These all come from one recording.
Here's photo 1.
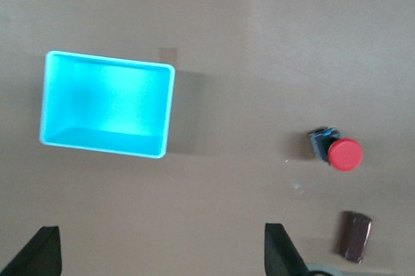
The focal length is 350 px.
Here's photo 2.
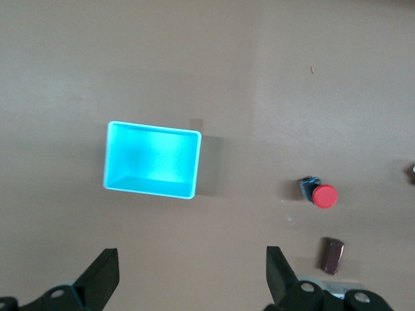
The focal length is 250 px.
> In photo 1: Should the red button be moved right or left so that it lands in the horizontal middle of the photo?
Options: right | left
left
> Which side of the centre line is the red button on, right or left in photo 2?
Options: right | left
right
